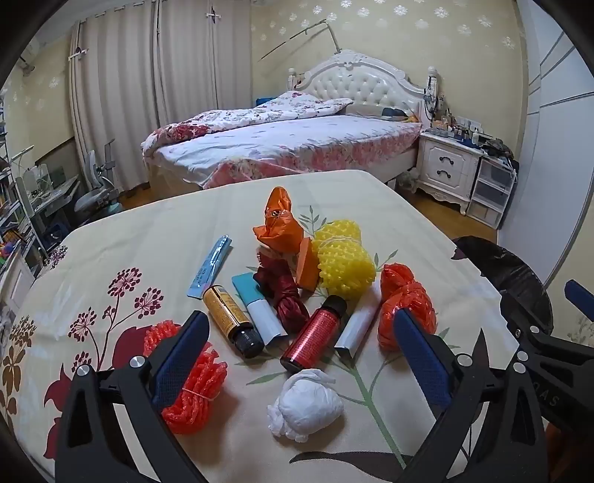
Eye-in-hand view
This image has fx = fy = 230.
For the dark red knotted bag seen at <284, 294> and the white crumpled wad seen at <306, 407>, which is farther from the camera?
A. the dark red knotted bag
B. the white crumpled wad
A. the dark red knotted bag
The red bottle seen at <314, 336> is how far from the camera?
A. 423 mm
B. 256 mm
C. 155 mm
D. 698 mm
C. 155 mm
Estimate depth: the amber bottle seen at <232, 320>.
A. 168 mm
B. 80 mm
A. 168 mm
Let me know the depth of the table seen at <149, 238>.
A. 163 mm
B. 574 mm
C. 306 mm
C. 306 mm
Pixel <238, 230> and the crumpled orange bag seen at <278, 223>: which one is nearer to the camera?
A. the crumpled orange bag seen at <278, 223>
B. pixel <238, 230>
A. the crumpled orange bag seen at <278, 223>
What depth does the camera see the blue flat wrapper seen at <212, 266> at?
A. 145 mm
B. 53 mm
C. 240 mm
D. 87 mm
C. 240 mm
